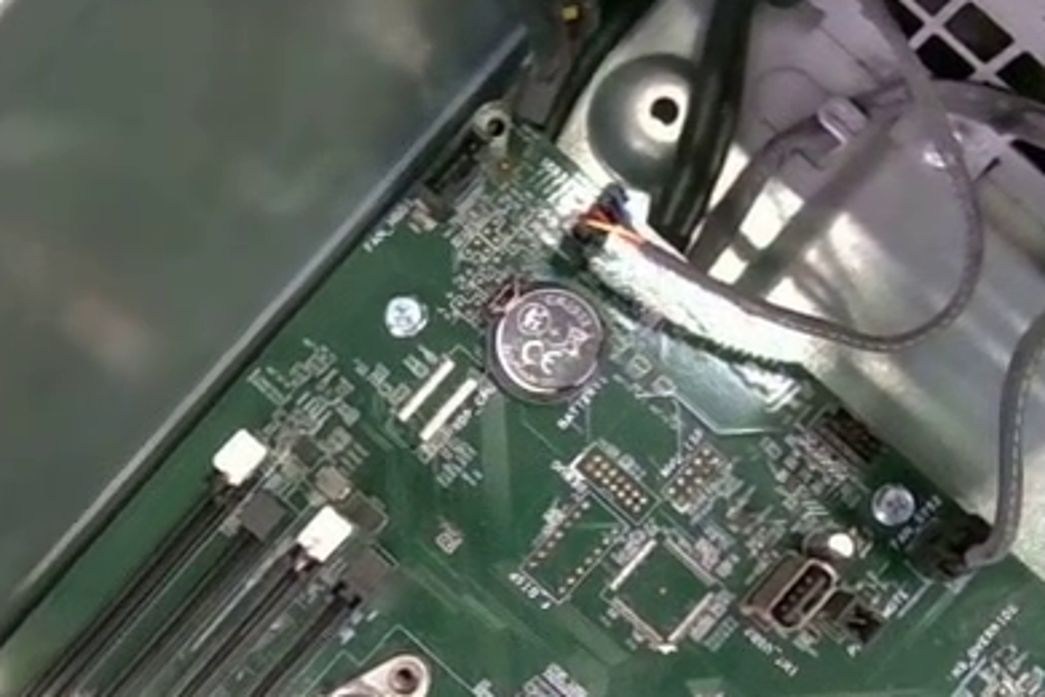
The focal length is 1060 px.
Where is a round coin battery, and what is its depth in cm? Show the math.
Position in the image: (539, 333)
Edges: (546, 285), (546, 403)
Apparent span = 403 - 285 = 118 px
Actual span: about 2.2 cm
Distance from the camera = focal length * actual span / apparent span = 1060 * 2.2 / 118 = 19.8 cm
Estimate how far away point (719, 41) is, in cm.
21.4
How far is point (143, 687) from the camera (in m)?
0.204
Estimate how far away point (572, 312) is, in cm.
19.9
